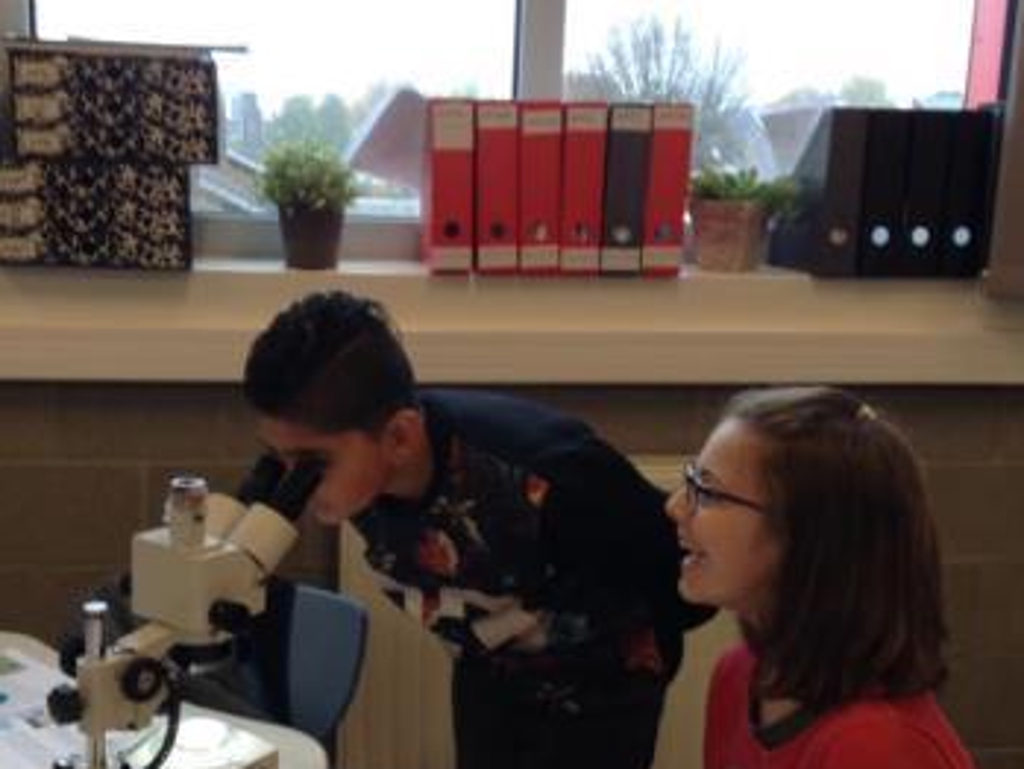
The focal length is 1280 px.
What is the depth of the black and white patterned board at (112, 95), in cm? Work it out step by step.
Edge pixels: (2, 97), (221, 108)
Physical size ~ 36.9 cm
Apparent size = sqrt((221 - 2)**2 + (108 - 97)**2) = 219 px
Depth = focal length * physical size / apparent size = 1280 * 36.9 / 219 = 215.7 cm
